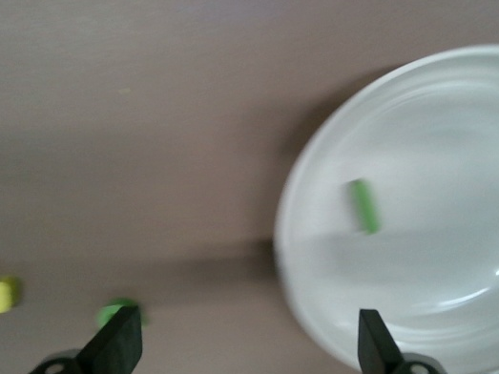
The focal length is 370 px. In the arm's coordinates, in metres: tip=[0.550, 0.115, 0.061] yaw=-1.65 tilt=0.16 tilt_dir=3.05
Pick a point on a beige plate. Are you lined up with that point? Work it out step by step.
Beige plate: pixel (466, 143)
Where the gripper would land: (258, 250)
Offset right in the image: about 0.117 m
Offset up in the image: about 0.065 m
Image right, in the arm's axes = (cos(yaw), sin(yaw)) = (cos(-1.65), sin(-1.65)) = (-0.079, -0.997)
Image up, in the arm's axes = (-sin(yaw), cos(yaw)) = (0.997, -0.079)
Move = offset right * image right + offset up * image up = 0.117 * (-0.079, -0.997) + 0.065 * (0.997, -0.079) = (0.056, -0.122) m
Target = tip + move = (0.550, 0.115) + (0.056, -0.122) = (0.606, -0.007) m
Length of the move = sqrt(0.056^2 + (-0.122)^2) = 0.134 m
Lined up (within 0.02 m)? 0.134 >= 0.02, so no
